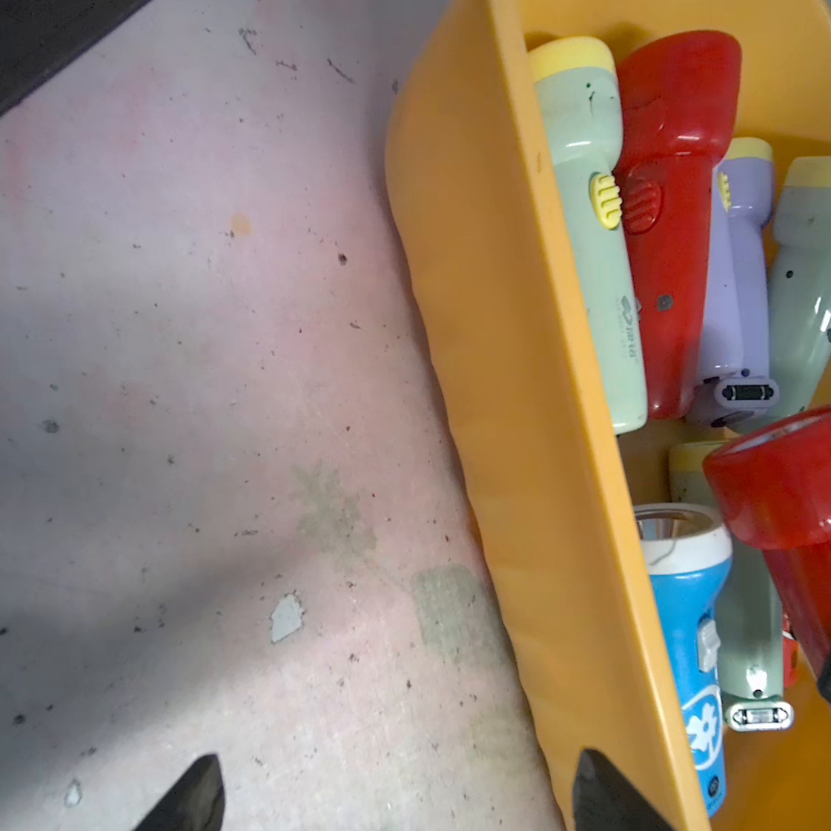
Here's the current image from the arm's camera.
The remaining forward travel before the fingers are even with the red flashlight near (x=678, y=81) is 15.6 centimetres.
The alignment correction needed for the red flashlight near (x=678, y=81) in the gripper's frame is 10.0 centimetres to the right and 12.5 centimetres up.
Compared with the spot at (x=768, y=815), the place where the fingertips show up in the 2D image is higher.
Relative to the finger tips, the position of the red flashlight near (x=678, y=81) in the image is higher.
